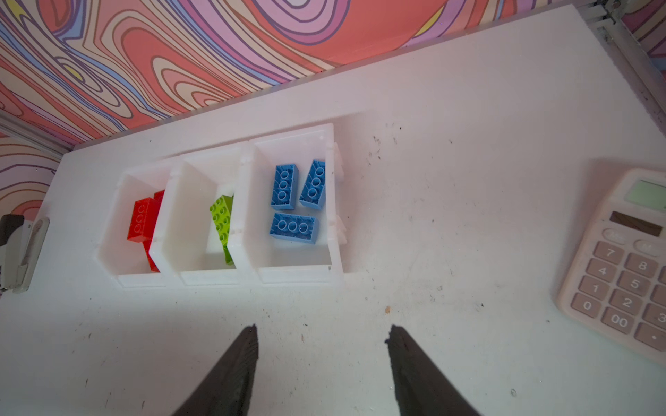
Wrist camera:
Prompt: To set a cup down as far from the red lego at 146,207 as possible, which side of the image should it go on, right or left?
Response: right

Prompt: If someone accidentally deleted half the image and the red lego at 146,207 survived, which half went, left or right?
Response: right

